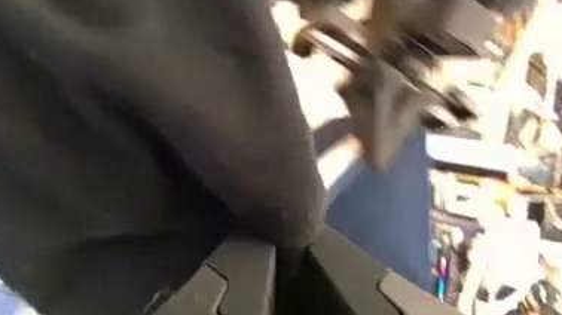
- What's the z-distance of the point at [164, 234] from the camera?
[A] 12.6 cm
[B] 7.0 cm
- A
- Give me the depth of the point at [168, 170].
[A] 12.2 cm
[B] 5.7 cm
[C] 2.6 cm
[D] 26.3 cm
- A
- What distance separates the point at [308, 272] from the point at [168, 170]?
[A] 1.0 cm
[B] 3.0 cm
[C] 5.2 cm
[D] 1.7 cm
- C
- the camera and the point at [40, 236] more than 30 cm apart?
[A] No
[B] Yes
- A
